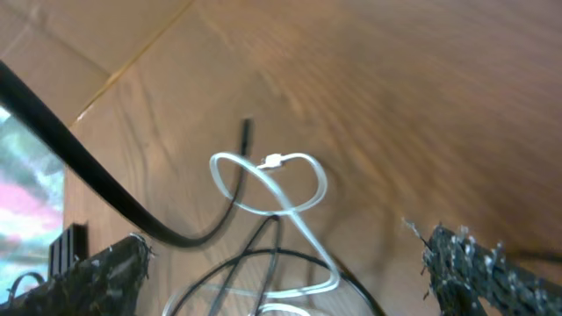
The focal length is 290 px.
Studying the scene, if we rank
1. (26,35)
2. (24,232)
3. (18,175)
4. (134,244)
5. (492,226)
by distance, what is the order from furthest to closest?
1. (24,232)
2. (18,175)
3. (26,35)
4. (492,226)
5. (134,244)

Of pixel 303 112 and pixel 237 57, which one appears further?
pixel 237 57

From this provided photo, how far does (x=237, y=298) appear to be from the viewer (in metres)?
0.28

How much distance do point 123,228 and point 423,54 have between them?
460 millimetres

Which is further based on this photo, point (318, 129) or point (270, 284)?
point (318, 129)

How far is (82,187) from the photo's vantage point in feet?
1.80

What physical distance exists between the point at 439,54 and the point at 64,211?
26.31 inches

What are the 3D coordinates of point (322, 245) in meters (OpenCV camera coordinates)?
(0.041, 0.082, 0.262)

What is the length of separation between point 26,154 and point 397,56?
2.955 feet

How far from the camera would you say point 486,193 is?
21.5 centimetres

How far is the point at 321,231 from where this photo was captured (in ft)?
0.88

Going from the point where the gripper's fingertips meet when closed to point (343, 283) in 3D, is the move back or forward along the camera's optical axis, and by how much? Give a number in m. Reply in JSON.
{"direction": "forward", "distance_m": 0.144}

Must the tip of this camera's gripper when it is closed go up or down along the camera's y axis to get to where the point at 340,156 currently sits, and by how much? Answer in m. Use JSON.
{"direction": "up", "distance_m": 0.035}

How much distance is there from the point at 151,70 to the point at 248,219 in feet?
1.53

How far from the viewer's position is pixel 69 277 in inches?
2.55

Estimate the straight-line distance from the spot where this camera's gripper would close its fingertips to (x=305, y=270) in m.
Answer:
0.18

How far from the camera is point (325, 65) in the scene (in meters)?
0.36

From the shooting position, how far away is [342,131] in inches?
12.00

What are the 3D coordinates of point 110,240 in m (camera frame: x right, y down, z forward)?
(-0.256, 0.127, 0.431)

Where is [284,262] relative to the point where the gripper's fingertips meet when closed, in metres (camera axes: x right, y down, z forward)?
(0.006, 0.067, 0.178)

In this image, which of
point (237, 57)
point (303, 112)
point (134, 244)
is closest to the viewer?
point (134, 244)

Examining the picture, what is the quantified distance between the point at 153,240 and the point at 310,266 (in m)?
0.23

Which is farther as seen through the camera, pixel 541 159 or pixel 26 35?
pixel 26 35

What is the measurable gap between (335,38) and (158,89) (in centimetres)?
36.6

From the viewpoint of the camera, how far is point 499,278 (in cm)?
6.6

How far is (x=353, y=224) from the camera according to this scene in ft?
0.84

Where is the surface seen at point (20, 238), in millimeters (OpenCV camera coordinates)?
(-803, 254, 880)
